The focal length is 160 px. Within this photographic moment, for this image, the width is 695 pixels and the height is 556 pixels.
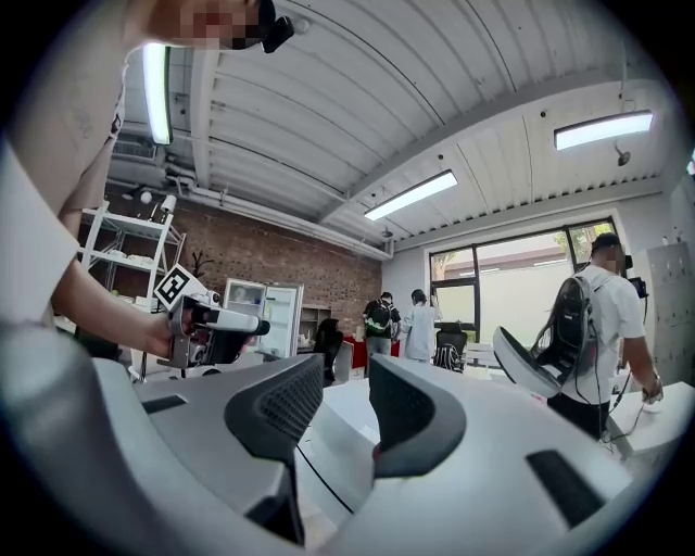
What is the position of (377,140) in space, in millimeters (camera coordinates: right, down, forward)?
(306, -1386, 1402)

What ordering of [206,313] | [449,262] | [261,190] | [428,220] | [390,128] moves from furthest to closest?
[449,262]
[428,220]
[261,190]
[390,128]
[206,313]

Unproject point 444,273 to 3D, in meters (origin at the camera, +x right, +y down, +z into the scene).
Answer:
(2.050, -0.031, 3.170)

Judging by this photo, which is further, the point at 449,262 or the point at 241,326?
the point at 449,262

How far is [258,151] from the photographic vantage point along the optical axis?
5.053ft

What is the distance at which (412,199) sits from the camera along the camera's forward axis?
68.27 inches

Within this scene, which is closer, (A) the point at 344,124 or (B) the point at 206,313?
(B) the point at 206,313

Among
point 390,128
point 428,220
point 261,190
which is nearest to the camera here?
point 390,128

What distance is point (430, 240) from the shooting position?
311.6cm

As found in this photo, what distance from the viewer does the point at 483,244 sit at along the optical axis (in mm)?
2562

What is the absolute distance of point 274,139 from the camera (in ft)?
4.581

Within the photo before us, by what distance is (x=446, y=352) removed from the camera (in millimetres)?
2075

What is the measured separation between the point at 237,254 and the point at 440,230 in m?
3.667

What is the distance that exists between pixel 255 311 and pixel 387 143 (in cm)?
258.6

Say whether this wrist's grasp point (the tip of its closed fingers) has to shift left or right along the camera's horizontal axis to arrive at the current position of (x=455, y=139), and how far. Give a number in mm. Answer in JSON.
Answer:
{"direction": "right", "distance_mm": 955}

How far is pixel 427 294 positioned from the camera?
3.177m

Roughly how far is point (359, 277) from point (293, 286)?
2.118 meters

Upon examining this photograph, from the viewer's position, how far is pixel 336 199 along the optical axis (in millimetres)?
2449

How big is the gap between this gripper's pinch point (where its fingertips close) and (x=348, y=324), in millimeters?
3356

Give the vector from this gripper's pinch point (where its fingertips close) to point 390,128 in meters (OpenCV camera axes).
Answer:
(0.419, -1.466, 1.140)

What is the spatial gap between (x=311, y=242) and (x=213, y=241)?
1.666 m

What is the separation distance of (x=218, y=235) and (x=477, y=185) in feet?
12.347

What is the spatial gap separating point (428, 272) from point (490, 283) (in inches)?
49.60

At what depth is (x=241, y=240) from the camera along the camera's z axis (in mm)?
2288

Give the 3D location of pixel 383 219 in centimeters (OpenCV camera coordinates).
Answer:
(68.1, -103.3, 296.4)

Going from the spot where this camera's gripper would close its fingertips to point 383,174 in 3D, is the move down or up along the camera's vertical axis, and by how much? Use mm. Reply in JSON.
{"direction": "up", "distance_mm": 1184}
